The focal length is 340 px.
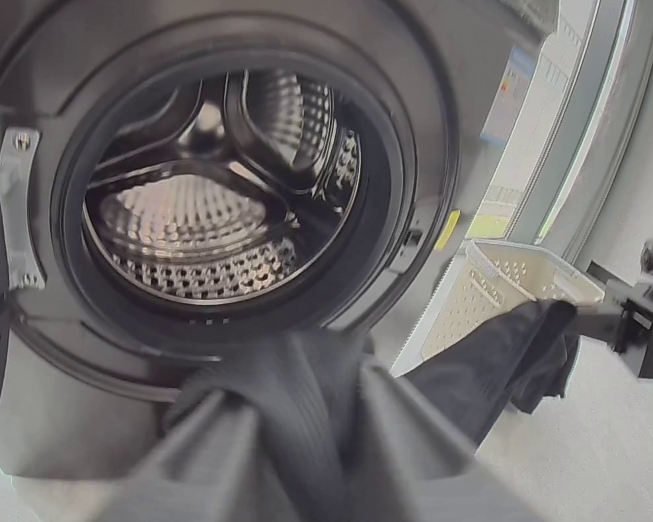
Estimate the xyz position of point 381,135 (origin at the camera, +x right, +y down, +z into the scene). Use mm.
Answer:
(50, -110, 290)

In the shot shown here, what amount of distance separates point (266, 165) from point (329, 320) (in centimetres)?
30.7

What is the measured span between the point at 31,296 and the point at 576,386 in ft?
4.52

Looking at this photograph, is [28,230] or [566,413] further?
[566,413]

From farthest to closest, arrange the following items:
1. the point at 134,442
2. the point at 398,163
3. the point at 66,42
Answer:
the point at 134,442 → the point at 398,163 → the point at 66,42

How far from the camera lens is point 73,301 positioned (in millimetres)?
255

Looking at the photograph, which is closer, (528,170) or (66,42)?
(66,42)

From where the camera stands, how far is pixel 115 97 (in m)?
0.18

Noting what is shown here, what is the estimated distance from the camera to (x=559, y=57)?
1380mm

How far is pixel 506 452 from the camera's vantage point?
2.419ft

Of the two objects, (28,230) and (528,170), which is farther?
(528,170)

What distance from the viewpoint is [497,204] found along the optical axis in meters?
1.79

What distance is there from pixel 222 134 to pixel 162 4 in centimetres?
35.4

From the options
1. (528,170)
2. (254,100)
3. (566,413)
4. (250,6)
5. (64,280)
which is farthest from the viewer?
(528,170)

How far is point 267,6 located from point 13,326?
0.33 meters

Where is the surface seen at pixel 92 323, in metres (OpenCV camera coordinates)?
(-0.208, 0.066, 0.276)

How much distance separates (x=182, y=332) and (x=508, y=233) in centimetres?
201.7

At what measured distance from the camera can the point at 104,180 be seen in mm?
460

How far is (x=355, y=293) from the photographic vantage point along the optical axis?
41.1cm

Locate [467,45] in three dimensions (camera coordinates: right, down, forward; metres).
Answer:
(0.138, -0.195, 0.268)

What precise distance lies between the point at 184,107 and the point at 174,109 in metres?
0.01

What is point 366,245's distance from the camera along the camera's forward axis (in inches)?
15.35

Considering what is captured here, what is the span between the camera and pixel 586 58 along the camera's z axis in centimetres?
140.9
